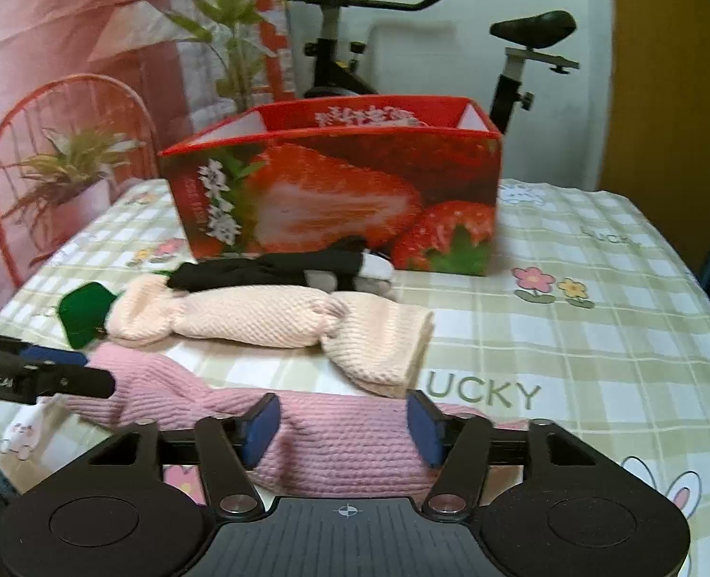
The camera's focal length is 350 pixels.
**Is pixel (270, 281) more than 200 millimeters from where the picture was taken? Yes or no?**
yes

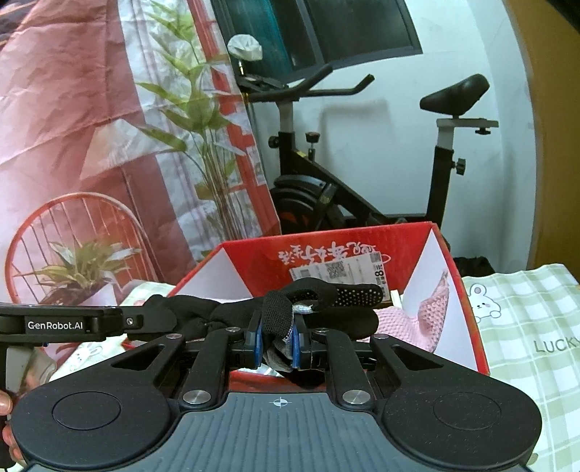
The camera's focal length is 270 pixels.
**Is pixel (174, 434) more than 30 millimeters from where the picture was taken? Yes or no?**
yes

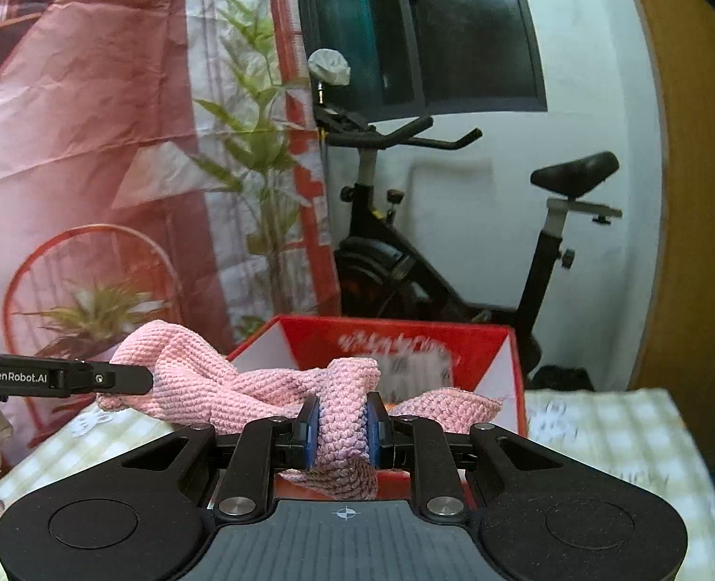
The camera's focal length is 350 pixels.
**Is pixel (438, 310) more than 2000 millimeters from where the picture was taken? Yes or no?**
no

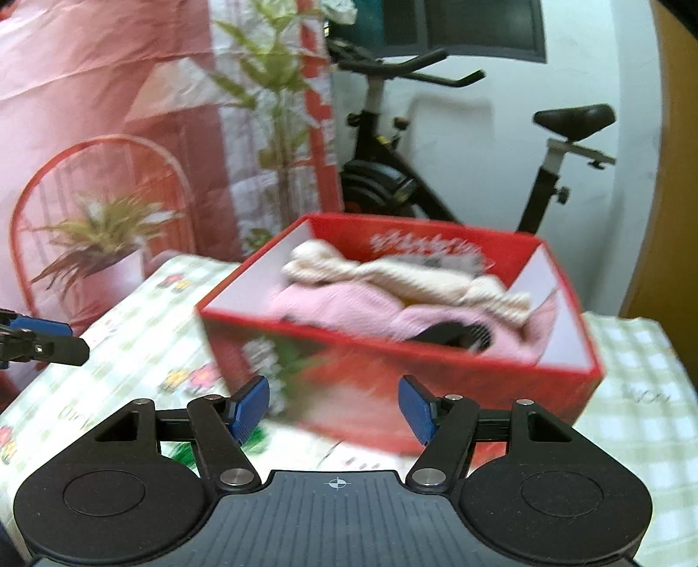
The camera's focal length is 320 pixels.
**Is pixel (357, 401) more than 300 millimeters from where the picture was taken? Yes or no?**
no

